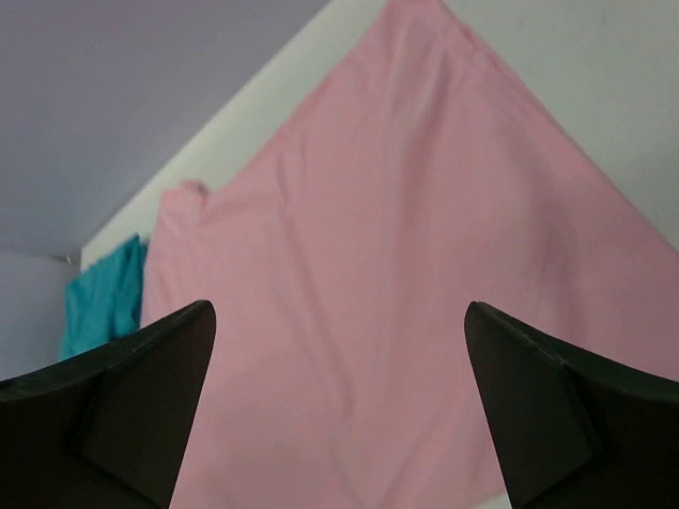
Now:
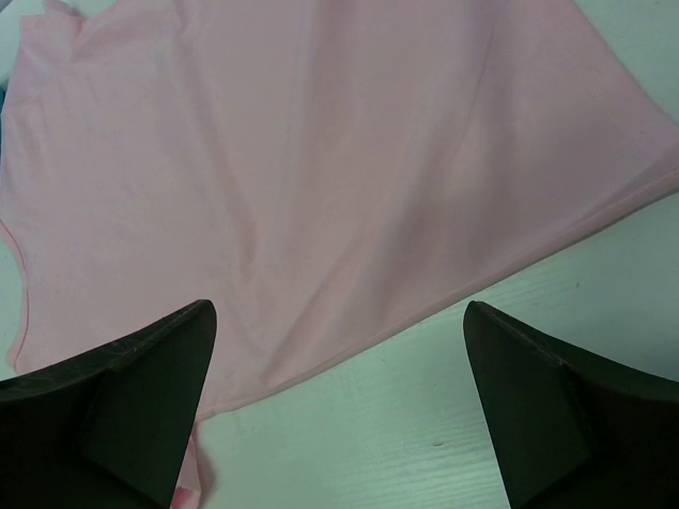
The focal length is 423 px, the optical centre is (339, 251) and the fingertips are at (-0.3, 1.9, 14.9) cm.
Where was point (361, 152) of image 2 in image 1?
[444, 321]
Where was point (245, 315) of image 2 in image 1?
[348, 467]
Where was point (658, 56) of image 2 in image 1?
out of view
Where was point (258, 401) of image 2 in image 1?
out of view
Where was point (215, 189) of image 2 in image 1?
[317, 347]
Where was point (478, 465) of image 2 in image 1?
out of view
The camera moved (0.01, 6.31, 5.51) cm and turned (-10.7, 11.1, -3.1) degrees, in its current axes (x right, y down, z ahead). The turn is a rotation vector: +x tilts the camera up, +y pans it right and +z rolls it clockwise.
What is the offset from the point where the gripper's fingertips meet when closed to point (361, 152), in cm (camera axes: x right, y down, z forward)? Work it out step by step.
Same point in image 1: (444, 321)
Lens distortion: small
Corrected for the turn = (444, 321) rotated by (10.7, -11.1, 3.1) degrees = (357, 244)
Disparity in y = 244 - 152 = 92 px
Pixels from centre = 244 - 251 = -7 px
Depth = (focal length · move down - pixels from centre · move ahead) / disparity = (423 · 6.31 - (-7) · 5.51) / 92 = (2669.13 - (-38.57)) / 92 = 2707.7 / 92 = 29.4 cm
Right of the camera = (x - centre x) · depth / focal length = (361 - 339) · 29.4 / 423 = 1.5 cm
Down from the camera = (y - centre y) · depth / focal length = (152 - 251) · 29.4 / 423 = -6.9 cm
From the fingertips = (right, down, depth) - fingertips = (1.5, -6.9, 29.4) - (-0.3, 1.9, 14.9) = (1.8, -8.8, 14.5) cm
Is that point where the fingertips would close? no
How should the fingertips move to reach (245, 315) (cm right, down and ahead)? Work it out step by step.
Same point in image 1: (348, 467)
Lens distortion: small
Corrected for the turn = (348, 467) rotated by (10.7, -11.1, 3.1) degrees = (258, 376)
Disparity in y = 376 - 315 = 61 px
Pixels from centre = 376 - 251 = 125 px
Depth = (focal length · move down - pixels from centre · move ahead) / disparity = (423 · 6.31 - 125 · 5.51) / 61 = (2669.13 - 688.75) / 61 = 1980.38 / 61 = 32.5 cm
Right of the camera = (x - centre x) · depth / focal length = (245 - 339) · 32.5 / 423 = -7.2 cm
Down from the camera = (y - centre y) · depth / focal length = (315 - 251) · 32.5 / 423 = 4.9 cm
From the fingertips = (right, down, depth) - fingertips = (-7.2, 4.9, 32.5) - (-0.3, 1.9, 14.9) = (-6.9, 3.0, 17.6) cm
Is that point where the fingertips would close? no
